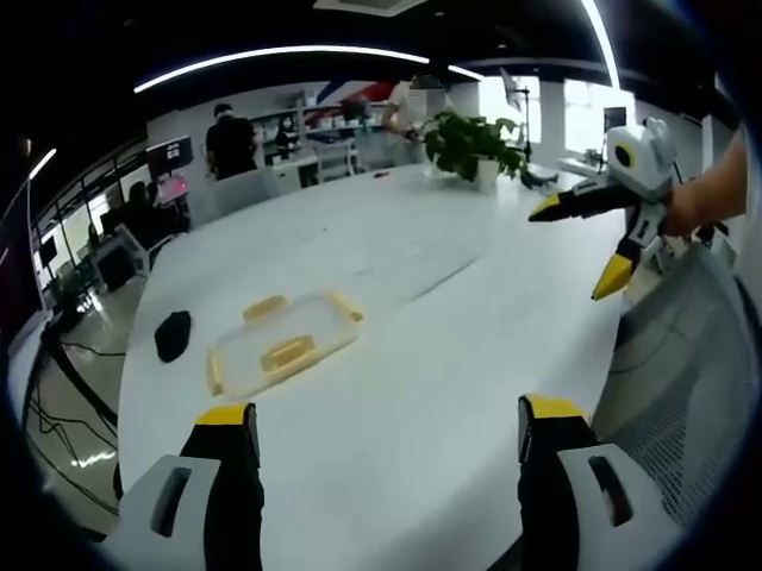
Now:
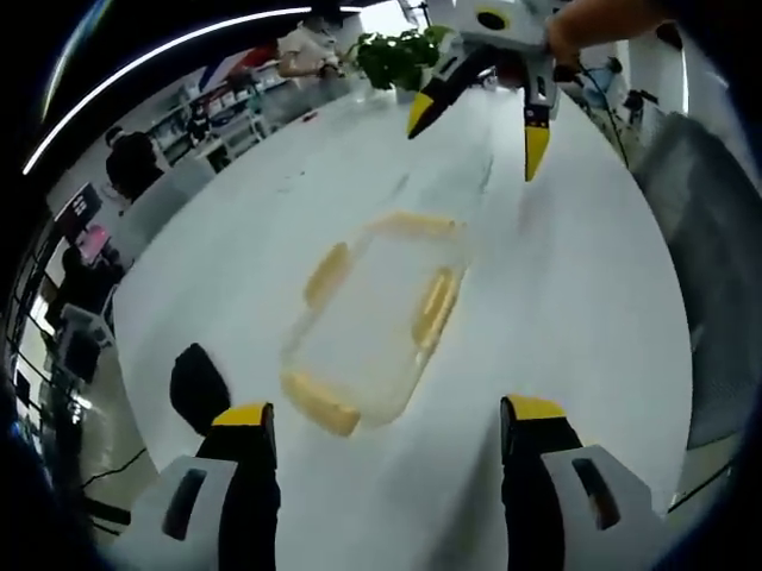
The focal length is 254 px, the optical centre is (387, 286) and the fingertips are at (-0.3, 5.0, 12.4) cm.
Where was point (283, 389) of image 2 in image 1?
[206, 360]
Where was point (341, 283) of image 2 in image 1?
[273, 319]
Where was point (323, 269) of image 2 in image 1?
[263, 305]
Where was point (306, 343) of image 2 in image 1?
[233, 343]
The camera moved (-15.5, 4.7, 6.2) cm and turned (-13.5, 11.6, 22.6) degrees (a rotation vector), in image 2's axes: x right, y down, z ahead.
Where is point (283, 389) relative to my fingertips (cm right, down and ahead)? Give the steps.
In image 1: (206, 360)
Lens distortion: too large to triangulate
Depth ≈ 17.5 cm
Right of the camera ≈ -8.1 cm
Down from the camera ≈ 8.1 cm
From the fingertips = (right, down, depth) − fingertips = (-8.1, 8.1, 17.5) − (-0.3, 5.0, 12.4) = (-7.8, 3.1, 5.1) cm
Between the fingers? no
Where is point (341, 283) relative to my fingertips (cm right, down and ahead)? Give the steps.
In image 1: (273, 319)
Lens distortion: too large to triangulate
Depth ≈ 22.9 cm
Right of the camera = (x − centre x) × depth ÷ focal length = (341 − 387) × 22.9 ÷ 254 = -4.1 cm
Down from the camera = (y − centre y) × depth ÷ focal length = (283 − 286) × 22.9 ÷ 254 = -0.3 cm
From the fingertips = (right, down, depth) − fingertips = (-4.1, -0.3, 22.9) − (-0.3, 5.0, 12.4) = (-3.8, -5.3, 10.5) cm
Between the fingers? no
